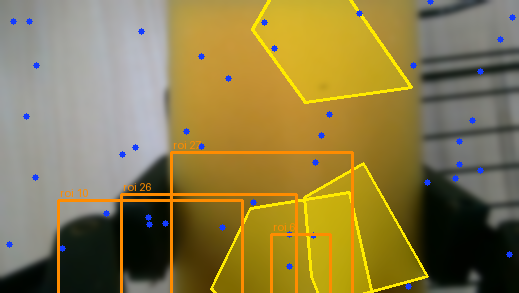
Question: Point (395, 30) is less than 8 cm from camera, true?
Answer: Yes.

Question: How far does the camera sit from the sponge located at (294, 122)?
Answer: 6.0 cm.

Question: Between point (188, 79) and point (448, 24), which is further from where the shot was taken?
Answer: Point (448, 24).

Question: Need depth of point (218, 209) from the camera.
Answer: 6.1 cm.

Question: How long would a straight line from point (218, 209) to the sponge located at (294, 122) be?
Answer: 2.6 cm.

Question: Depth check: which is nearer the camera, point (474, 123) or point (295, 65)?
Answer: Point (295, 65).

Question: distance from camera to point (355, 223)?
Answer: 6.0 cm.

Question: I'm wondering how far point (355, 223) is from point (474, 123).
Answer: 14.9 cm.

